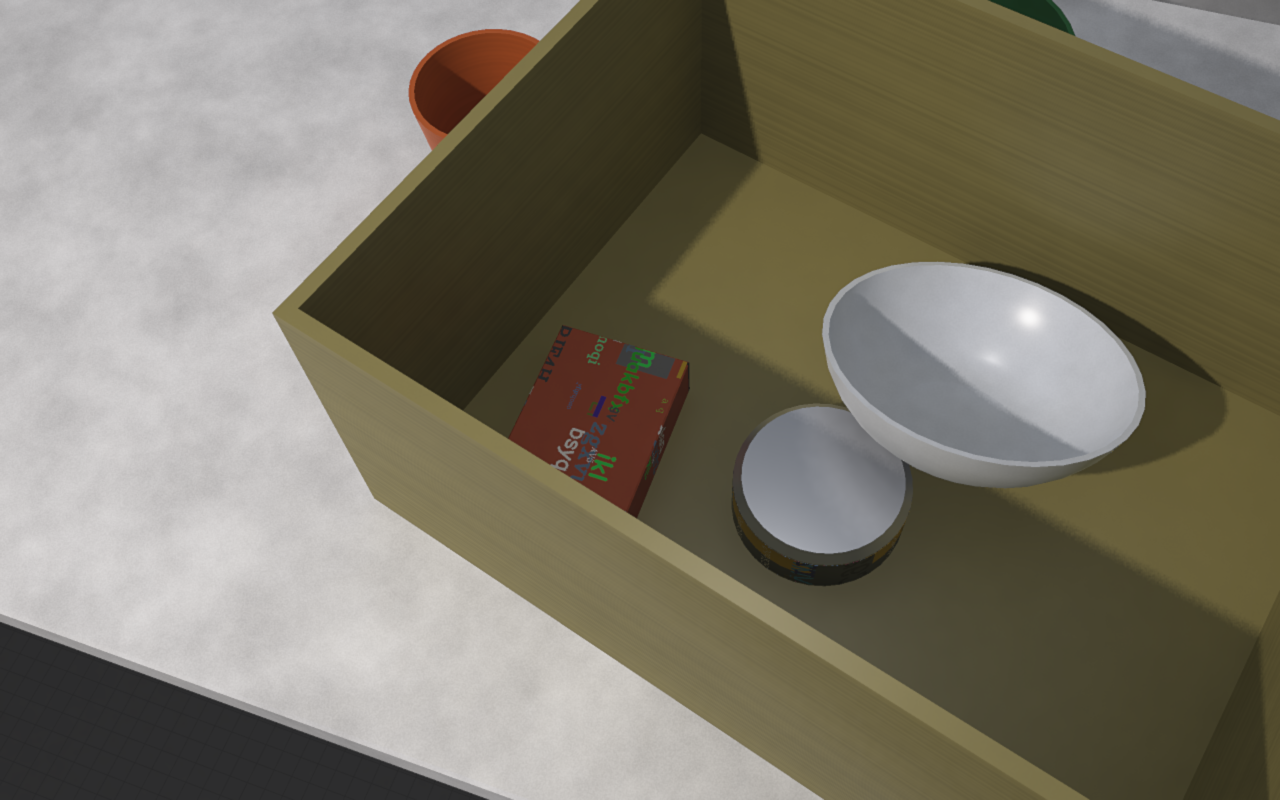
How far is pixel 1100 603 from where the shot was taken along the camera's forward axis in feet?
1.866

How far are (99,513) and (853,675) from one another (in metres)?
0.417

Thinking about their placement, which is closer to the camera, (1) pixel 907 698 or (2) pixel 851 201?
(1) pixel 907 698

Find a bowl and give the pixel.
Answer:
(980,374)

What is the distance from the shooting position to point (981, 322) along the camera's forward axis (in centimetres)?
62.1

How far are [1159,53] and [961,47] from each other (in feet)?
0.857

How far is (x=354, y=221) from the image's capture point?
2.314 ft

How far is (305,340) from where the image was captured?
1.539ft

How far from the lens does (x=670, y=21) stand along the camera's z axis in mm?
617

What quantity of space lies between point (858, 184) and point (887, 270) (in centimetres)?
8.6

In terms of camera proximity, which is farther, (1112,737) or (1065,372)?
(1065,372)

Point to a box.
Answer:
(603, 414)

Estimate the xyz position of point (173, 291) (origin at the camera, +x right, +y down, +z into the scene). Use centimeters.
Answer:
(-26.6, -6.2, 68.6)

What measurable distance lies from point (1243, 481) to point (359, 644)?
0.441m

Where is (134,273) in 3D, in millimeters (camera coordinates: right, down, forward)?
(-291, -73, 693)

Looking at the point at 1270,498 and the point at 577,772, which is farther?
the point at 1270,498

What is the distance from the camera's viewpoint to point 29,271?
0.697 m

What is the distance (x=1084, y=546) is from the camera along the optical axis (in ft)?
1.913

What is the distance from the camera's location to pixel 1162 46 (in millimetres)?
747
